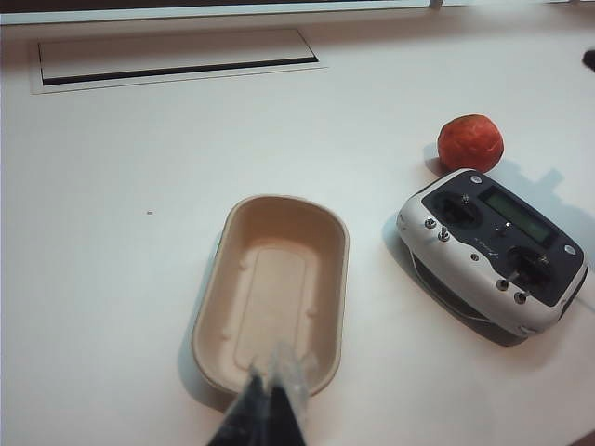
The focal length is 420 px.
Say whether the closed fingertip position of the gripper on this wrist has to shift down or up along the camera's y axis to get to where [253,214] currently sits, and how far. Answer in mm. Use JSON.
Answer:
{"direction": "up", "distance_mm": 48}

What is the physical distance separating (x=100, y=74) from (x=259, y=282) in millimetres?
357

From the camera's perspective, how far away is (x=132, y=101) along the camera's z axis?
52.1 cm

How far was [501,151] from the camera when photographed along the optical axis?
506 mm

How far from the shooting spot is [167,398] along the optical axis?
32.7 centimetres

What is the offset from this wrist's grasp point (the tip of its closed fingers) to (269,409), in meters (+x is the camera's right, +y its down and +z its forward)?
(0.001, 0.002, -0.004)

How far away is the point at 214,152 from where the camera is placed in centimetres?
49.2

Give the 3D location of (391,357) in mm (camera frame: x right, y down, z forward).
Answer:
(77, 119, 378)

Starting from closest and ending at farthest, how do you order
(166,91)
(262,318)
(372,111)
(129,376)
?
(129,376) → (262,318) → (166,91) → (372,111)

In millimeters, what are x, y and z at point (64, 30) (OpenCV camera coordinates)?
(-332, -268, 583)

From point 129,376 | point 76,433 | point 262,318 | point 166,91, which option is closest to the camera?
point 76,433

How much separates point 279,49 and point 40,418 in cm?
55.3

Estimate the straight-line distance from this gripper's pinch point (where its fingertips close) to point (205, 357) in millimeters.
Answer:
229

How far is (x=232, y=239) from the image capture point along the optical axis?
387 mm

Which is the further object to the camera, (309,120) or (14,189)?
(309,120)

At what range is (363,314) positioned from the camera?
0.399m

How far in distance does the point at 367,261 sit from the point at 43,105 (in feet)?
1.352

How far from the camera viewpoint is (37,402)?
1.015 feet

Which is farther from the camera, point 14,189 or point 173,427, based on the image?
point 14,189

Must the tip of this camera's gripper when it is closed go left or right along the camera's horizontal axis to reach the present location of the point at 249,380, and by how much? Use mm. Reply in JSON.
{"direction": "left", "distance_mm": 35}

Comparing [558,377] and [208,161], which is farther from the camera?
[208,161]

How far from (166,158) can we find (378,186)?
247 mm

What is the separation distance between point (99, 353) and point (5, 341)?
0.239 feet

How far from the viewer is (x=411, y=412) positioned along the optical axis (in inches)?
13.86

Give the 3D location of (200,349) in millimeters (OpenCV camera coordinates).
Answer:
(-75, 90, 304)

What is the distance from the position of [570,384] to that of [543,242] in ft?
0.440

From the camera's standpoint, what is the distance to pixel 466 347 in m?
0.397
